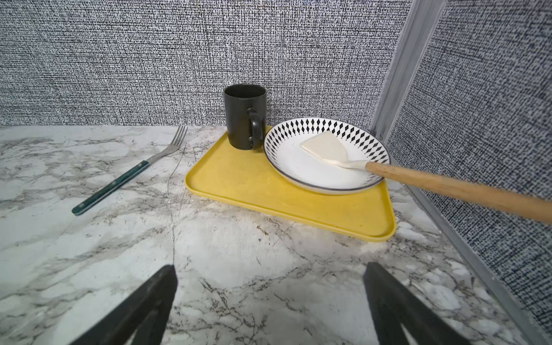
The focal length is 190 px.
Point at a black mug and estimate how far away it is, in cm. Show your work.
Pixel: (244, 115)
Opposite edges: (225, 117), (266, 116)
Apparent size = √((266 − 225)² + (117 − 116)²) = 41 px
Physical size ≈ 7.6 cm
Distance from the camera = focal length × physical size ÷ apparent size = 190 × 7.6 ÷ 41 = 35.2 cm
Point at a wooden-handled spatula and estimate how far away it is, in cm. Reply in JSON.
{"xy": [448, 188], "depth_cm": 19.6}
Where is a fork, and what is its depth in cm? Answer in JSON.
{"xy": [125, 176], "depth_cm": 31.5}
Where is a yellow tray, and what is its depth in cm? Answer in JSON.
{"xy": [256, 185], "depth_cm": 31.2}
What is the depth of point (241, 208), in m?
0.280
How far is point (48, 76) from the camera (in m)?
0.418
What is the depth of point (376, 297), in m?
0.087
